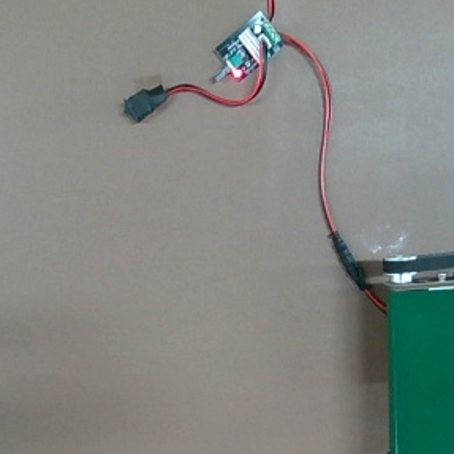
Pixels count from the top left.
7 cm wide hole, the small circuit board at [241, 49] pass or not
Yes.
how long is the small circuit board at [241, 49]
6.0 cm.
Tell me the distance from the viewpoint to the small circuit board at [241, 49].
52.6 cm.
